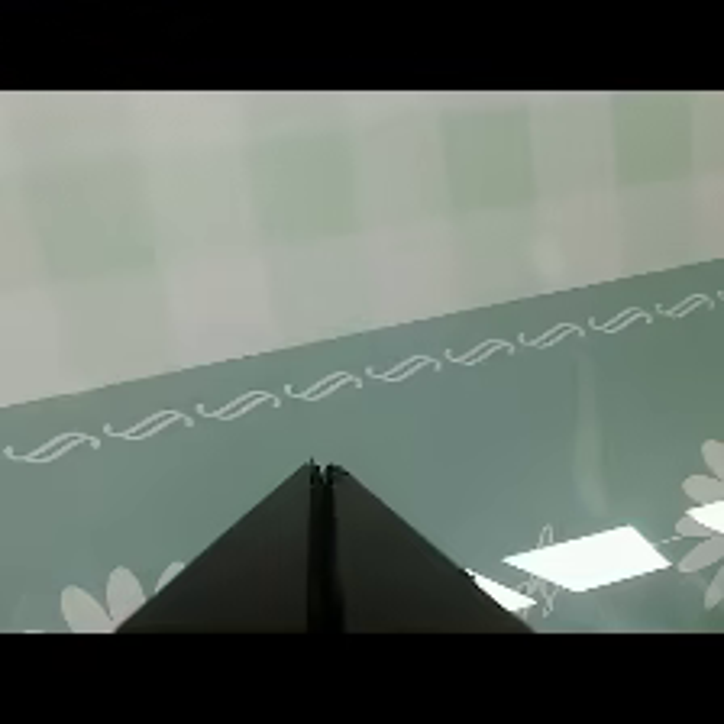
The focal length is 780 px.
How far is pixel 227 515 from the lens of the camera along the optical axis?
304 mm

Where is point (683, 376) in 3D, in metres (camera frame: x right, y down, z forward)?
(0.158, 0.001, 0.355)

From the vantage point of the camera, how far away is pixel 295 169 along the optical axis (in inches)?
11.24

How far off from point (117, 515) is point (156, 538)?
1.7 centimetres

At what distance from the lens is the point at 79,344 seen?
27.5 centimetres

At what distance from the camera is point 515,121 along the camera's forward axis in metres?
0.307

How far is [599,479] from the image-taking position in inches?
13.90

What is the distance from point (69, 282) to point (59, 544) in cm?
9.7

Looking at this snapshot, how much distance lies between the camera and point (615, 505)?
0.359m

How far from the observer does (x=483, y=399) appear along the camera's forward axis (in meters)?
0.327

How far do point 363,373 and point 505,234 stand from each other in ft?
0.266

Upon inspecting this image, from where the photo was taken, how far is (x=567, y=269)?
0.327 metres

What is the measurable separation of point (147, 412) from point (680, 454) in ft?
0.801

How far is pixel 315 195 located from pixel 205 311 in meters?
0.060

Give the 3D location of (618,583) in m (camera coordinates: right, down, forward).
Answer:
(0.133, 0.099, 0.368)

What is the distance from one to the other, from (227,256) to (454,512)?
145 millimetres

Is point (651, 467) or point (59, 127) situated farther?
point (651, 467)

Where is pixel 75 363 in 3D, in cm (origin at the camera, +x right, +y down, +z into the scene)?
(-9.3, -0.4, 27.6)

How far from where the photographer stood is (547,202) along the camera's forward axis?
31.8 cm
